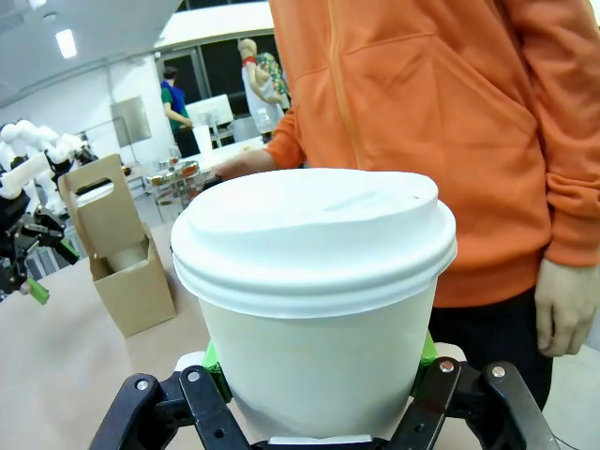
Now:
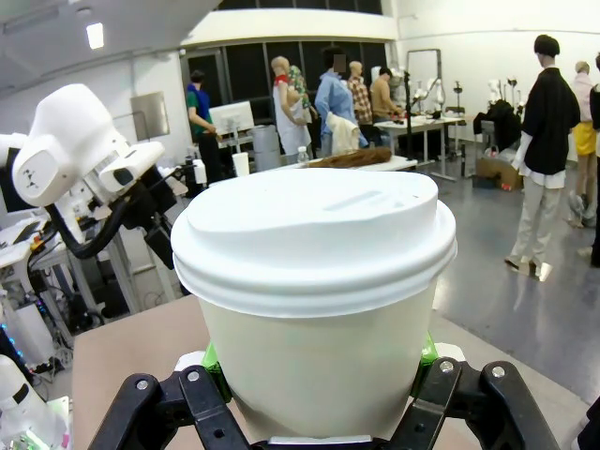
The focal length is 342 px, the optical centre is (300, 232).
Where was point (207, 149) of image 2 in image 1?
[186, 146]
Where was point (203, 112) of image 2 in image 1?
[178, 106]
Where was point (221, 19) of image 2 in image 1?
[192, 17]
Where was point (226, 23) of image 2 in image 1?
[197, 21]
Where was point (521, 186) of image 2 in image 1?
hidden
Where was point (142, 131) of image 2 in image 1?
[123, 137]
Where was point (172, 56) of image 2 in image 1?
[148, 60]
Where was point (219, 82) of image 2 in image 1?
[197, 82]
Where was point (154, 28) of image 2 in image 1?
[124, 31]
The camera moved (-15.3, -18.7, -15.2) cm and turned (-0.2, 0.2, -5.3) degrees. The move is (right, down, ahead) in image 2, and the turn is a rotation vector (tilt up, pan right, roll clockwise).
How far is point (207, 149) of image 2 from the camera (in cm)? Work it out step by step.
Same point in image 1: (186, 146)
Lens distortion: too large to triangulate
Estimated depth ~ 402.9 cm
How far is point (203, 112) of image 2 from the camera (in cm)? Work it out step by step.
Same point in image 1: (178, 106)
Lens distortion: too large to triangulate
Estimated depth ~ 403.0 cm
